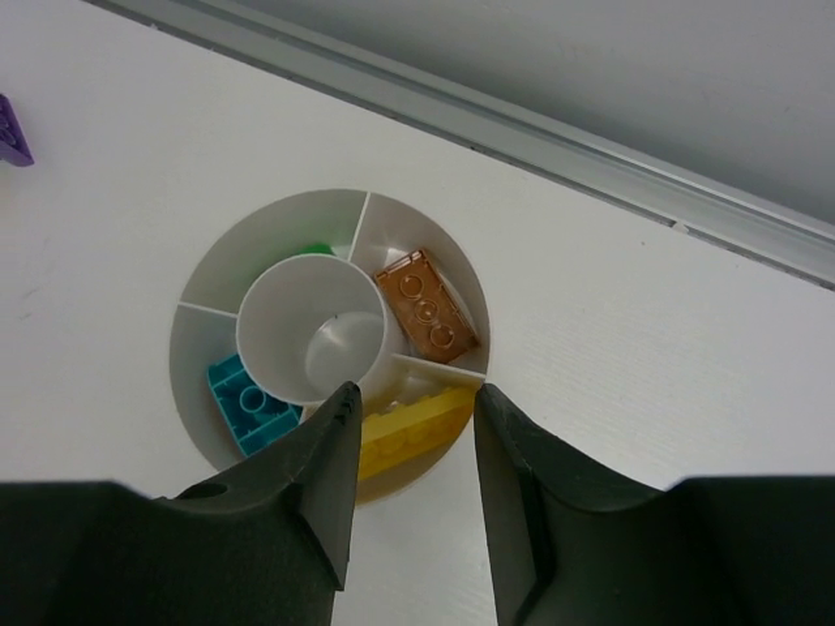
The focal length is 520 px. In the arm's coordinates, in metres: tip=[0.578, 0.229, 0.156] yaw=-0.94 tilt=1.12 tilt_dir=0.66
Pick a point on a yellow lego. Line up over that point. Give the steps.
Yellow lego: at (418, 425)
Where the gripper would land: (431, 421)
Gap right in the image: about -0.007 m
Gap up in the image: about -0.002 m
Image right, in the arm's axes = (cos(yaw), sin(yaw)) = (cos(-0.94), sin(-0.94)) = (0.590, -0.808)
Image up, in the arm's axes = (-sin(yaw), cos(yaw)) = (0.808, 0.590)
Move = gap right * image right + gap up * image up = -0.007 * (0.590, -0.808) + (-0.002) * (0.808, 0.590) = (-0.006, 0.004) m
Target = tip + move = (0.578, 0.229) + (-0.006, 0.004) = (0.572, 0.233) m
Distance to move = sqrt((-0.006)^2 + 0.004^2) = 0.007 m
Lined up before the move (within 0.02 m)? 0.007 < 0.02, so yes
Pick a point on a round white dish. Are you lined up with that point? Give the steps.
Round white dish: at (180, 359)
Where the gripper would land: (431, 421)
Gap right in the image: about -0.115 m
Gap up in the image: about 0.029 m
Image right, in the arm's axes = (cos(yaw), sin(yaw)) = (cos(-0.94), sin(-0.94)) = (0.590, -0.808)
Image up, in the arm's axes = (-sin(yaw), cos(yaw)) = (0.808, 0.590)
Move = gap right * image right + gap up * image up = -0.115 * (0.590, -0.808) + 0.029 * (0.808, 0.590) = (-0.044, 0.110) m
Target = tip + move = (0.578, 0.229) + (-0.044, 0.110) = (0.534, 0.339) m
Distance to move = sqrt((-0.044)^2 + 0.110^2) = 0.118 m
Lined up (within 0.02 m)? 0.118 >= 0.02, so no
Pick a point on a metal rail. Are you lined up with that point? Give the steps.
Metal rail: at (522, 131)
Where the gripper would land: (431, 421)
Gap right in the image: about 0.065 m
Gap up in the image: about 0.211 m
Image right, in the arm's axes = (cos(yaw), sin(yaw)) = (cos(-0.94), sin(-0.94)) = (0.590, -0.808)
Image up, in the arm's axes = (-sin(yaw), cos(yaw)) = (0.808, 0.590)
Move = gap right * image right + gap up * image up = 0.065 * (0.590, -0.808) + 0.211 * (0.808, 0.590) = (0.209, 0.072) m
Target = tip + move = (0.578, 0.229) + (0.209, 0.072) = (0.787, 0.301) m
Distance to move = sqrt(0.209^2 + 0.072^2) = 0.221 m
Lined up (within 0.02 m)? 0.221 >= 0.02, so no
